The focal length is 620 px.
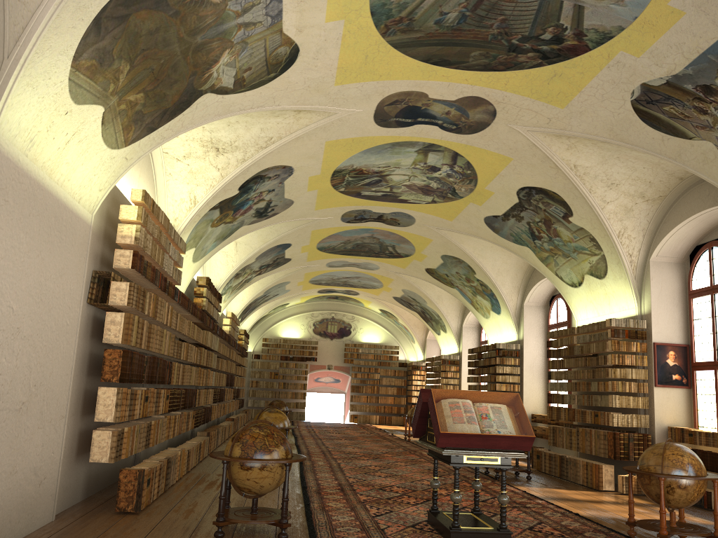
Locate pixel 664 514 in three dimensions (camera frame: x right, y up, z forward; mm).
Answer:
(4093, -3128, 8333)

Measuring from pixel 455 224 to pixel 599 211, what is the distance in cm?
578

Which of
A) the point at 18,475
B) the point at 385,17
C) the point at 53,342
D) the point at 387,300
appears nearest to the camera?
the point at 18,475

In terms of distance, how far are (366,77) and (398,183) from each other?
240 inches

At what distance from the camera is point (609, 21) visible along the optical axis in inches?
352

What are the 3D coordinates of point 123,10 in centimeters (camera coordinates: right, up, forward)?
(-252, 289, 663)

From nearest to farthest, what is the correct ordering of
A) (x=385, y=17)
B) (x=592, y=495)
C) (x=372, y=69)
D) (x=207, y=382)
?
(x=385, y=17), (x=372, y=69), (x=592, y=495), (x=207, y=382)

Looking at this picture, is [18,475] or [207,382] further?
[207,382]

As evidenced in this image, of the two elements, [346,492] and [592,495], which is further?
[592,495]

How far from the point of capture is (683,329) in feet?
47.0

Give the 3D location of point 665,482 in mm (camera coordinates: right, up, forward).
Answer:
(4189, -2752, 8509)

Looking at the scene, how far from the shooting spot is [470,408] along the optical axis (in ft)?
27.1

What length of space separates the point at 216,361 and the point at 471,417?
1395 cm

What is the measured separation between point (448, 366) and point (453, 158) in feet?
53.9

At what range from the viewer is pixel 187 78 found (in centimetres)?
869

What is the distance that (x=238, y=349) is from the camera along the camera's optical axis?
29.5 m

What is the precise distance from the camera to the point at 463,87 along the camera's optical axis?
11.4 meters

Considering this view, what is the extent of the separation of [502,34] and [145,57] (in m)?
5.41

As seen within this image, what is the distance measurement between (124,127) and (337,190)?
9.17 metres

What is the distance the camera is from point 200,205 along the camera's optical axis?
13407 millimetres

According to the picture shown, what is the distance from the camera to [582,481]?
47.1 ft

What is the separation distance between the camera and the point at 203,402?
1817cm

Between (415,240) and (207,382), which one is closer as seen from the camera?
(207,382)
